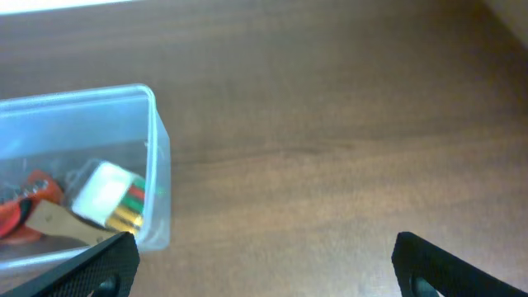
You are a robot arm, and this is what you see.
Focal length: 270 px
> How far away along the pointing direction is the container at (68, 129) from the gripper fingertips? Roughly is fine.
10 in.
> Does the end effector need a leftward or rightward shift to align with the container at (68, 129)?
Left.
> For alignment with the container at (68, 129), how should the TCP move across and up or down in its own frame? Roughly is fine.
Left: 10 in, down: 2 in.
